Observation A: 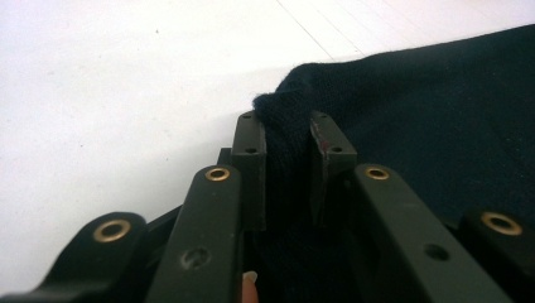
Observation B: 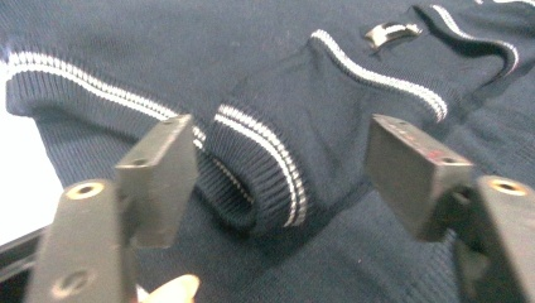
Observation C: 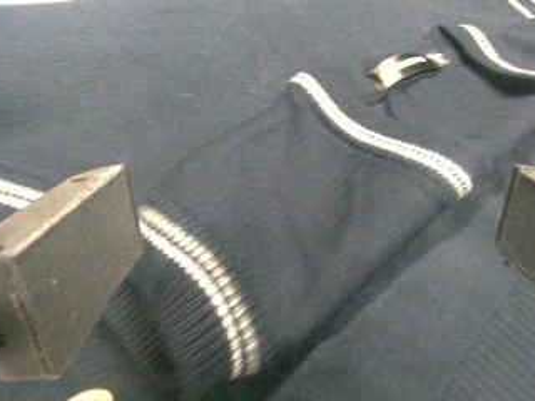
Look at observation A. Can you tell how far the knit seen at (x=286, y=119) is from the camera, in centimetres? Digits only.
10.4

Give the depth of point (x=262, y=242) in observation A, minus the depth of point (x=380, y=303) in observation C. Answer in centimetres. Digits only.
-3.7

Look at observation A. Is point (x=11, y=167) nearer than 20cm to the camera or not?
yes

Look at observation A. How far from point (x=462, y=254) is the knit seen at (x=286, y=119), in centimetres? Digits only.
6.8

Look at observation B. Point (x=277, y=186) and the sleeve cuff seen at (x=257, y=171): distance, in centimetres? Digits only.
1.1

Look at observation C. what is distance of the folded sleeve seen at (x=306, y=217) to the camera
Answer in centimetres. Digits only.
15.2

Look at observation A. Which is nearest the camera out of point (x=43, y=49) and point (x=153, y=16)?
point (x=43, y=49)

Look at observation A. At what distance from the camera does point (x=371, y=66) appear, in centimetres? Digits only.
17.3

